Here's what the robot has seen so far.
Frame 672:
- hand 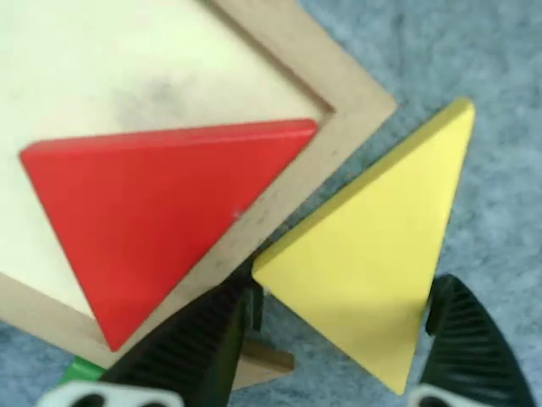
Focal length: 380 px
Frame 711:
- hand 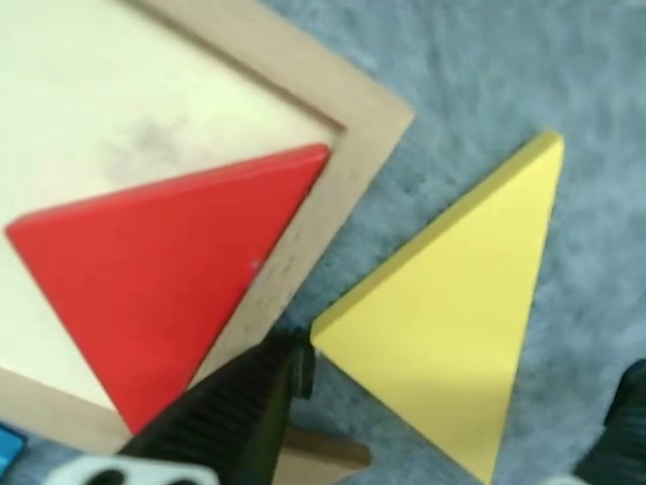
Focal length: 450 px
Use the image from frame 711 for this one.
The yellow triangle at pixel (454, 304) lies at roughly 10 cm from the camera.
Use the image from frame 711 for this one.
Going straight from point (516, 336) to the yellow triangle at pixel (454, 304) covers 2 cm.
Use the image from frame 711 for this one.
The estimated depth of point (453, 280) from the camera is 10 cm.
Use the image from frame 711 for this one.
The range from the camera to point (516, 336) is 10 cm.
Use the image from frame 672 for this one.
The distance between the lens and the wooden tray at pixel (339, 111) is 8 cm.
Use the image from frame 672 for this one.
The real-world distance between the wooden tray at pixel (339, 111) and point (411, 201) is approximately 3 cm.
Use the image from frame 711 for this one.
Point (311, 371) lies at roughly 11 cm from the camera.
